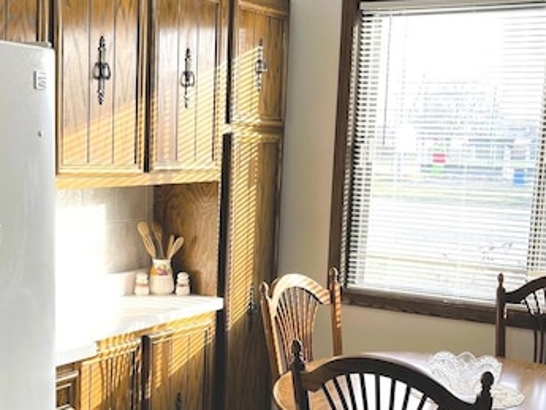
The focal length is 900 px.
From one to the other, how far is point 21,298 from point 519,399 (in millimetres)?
1602

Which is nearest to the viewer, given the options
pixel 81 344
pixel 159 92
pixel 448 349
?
pixel 81 344

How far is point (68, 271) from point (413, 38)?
1768mm

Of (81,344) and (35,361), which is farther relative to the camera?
(81,344)

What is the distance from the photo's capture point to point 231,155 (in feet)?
12.3

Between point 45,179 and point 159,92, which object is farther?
point 159,92

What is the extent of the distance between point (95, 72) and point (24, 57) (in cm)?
101

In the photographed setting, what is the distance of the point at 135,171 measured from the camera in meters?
3.21

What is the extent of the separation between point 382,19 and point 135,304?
1644mm

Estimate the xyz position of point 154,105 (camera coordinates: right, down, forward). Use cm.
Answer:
(-43, -36, 326)

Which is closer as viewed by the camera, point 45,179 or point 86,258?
point 45,179

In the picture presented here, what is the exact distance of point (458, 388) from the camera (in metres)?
2.78

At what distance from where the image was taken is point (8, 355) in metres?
1.95

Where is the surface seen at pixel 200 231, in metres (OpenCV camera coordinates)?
(-0.30, 0.11, 3.75)

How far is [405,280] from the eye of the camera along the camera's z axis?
400 centimetres

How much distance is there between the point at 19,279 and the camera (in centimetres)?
198

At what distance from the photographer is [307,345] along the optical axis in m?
3.48

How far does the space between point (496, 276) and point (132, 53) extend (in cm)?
177

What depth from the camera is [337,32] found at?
407 centimetres

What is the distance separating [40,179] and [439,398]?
1028mm

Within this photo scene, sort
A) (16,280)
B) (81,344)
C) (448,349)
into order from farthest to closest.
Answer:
(448,349) → (81,344) → (16,280)

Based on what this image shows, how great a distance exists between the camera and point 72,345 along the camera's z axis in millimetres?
2744

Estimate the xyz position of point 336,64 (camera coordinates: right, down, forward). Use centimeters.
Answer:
(27, -62, 408)
